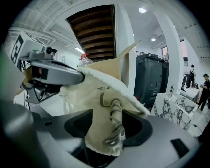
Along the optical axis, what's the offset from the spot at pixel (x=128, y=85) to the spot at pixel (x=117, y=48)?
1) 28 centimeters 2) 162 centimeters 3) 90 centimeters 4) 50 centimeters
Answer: 3
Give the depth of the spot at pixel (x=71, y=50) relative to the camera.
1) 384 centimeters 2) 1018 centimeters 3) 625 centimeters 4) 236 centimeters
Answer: 4
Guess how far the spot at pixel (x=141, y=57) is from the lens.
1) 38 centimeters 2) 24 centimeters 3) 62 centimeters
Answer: 3
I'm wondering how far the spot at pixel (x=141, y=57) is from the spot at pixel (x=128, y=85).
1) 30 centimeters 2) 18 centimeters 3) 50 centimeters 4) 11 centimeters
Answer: 3
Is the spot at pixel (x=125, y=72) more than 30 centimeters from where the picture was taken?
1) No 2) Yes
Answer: 2
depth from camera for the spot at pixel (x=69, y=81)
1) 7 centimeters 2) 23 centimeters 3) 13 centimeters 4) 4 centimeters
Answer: 1
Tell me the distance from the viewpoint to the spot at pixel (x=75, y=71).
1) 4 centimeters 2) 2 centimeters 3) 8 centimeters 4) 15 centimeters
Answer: 3
